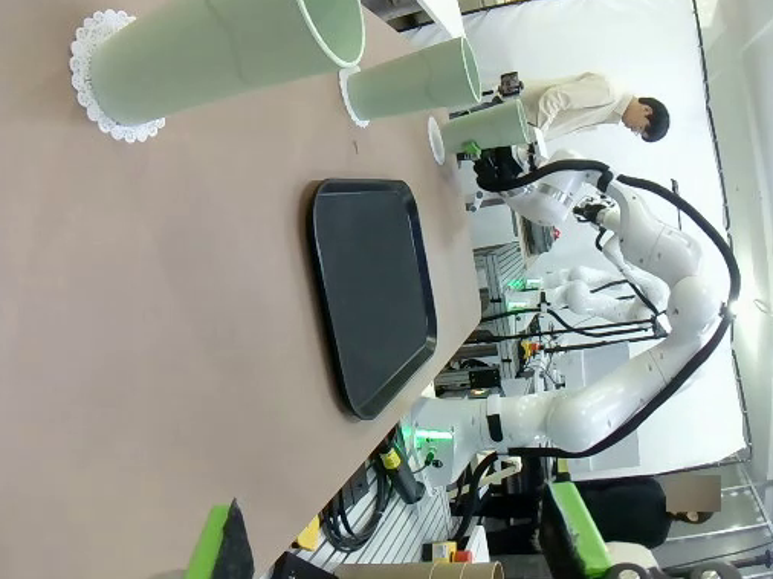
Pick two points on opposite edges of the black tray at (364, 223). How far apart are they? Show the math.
Real size ≈ 28.1 cm
Opposite edges: (355, 181), (393, 396)
Size in the image = √((393 − 355)² + (396 − 181)²) = 218 px
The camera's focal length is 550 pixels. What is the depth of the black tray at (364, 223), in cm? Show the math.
Depth = focal length × real size ÷ size in the image = 550 × 28.1 ÷ 218 = 70.9 cm
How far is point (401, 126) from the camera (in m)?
0.951
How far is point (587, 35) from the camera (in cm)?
308.1
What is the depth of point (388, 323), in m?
0.757
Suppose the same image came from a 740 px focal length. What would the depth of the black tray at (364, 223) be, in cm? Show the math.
Depth = focal length × real size ÷ size in the image = 740 × 28.1 ÷ 218 = 95.4 cm
